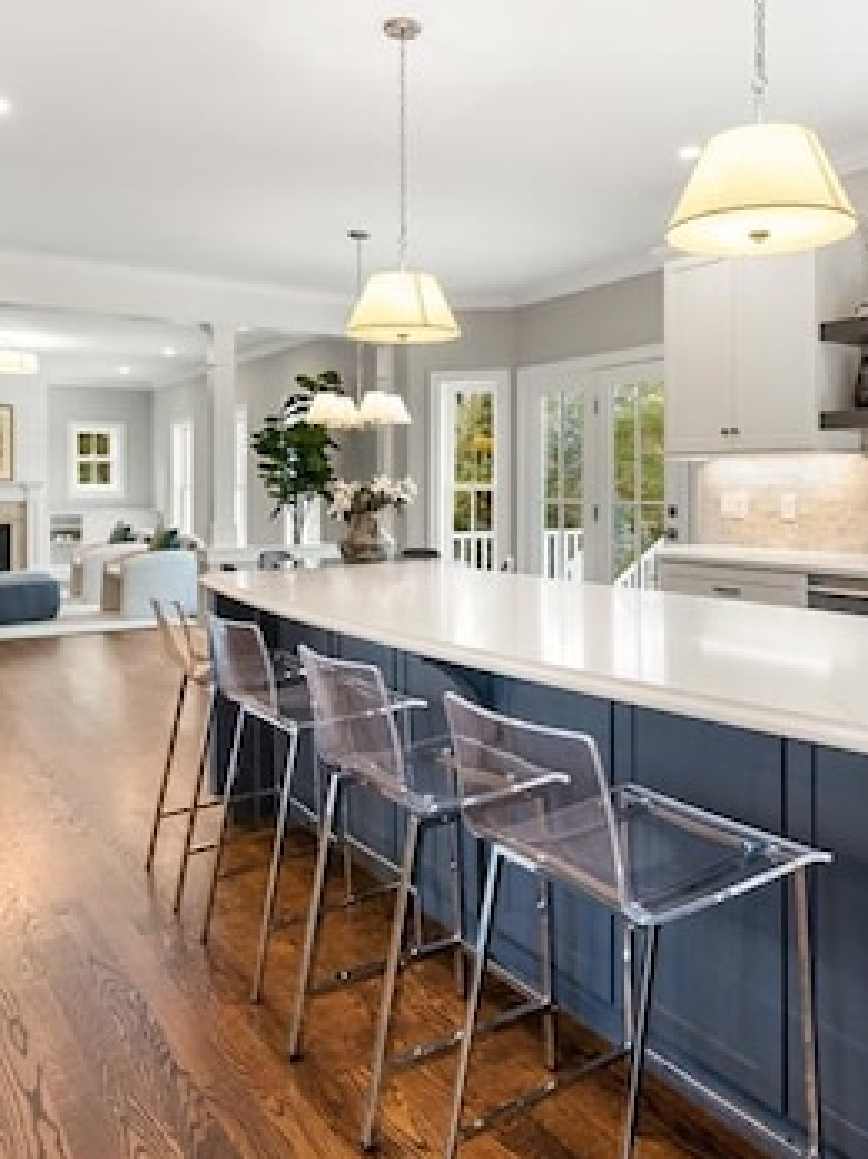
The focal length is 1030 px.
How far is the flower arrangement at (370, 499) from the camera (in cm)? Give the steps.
Endpoints: (329, 500), (413, 490)
Actual span ≈ 34.1 cm
Span in the image = √((413 − 329)² + (500 − 490)²) = 85 px
Depth = focal length × actual span ÷ span in the image = 1030 × 34.1 ÷ 85 = 413.2 cm
